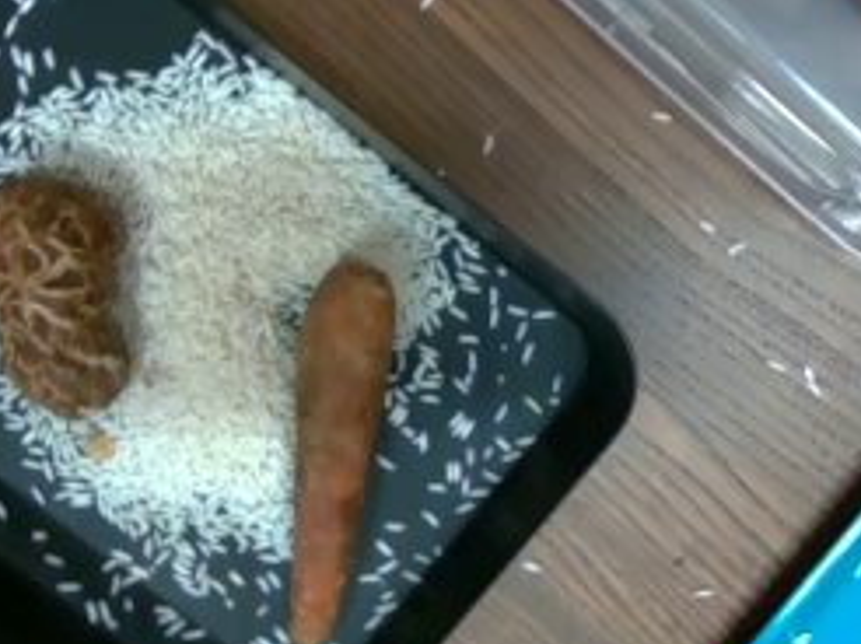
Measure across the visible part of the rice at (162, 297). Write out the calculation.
Actual span ≈ 13.7 cm
Edge pixels: (41, 469), (304, 98)
Span in the image = sqrt((304 - 41)^2 + (469 - 98)^2) = 455 px
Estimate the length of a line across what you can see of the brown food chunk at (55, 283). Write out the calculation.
Actual span ≈ 6.6 cm
Edge pixels: (52, 175), (59, 410)
Span in the image = sqrt((59 - 52)^2 + (410 - 175)^2) = 235 px
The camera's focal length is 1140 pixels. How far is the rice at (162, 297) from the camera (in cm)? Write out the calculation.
Distance from the camera = focal length * actual span / span in the image = 1140 * 13.7 / 455 = 34.3 cm
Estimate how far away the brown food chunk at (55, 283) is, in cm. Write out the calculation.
Distance from the camera = focal length * actual span / span in the image = 1140 * 6.6 / 235 = 32.0 cm
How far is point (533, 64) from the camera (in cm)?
34.1
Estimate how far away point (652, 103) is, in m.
0.345
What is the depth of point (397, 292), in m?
0.342
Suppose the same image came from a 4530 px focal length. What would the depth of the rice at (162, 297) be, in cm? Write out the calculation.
Distance from the camera = focal length * actual span / span in the image = 4530 * 13.7 / 455 = 136.4 cm
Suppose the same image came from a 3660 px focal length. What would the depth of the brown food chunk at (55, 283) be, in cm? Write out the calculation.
Distance from the camera = focal length * actual span / span in the image = 3660 * 6.6 / 235 = 102.8 cm
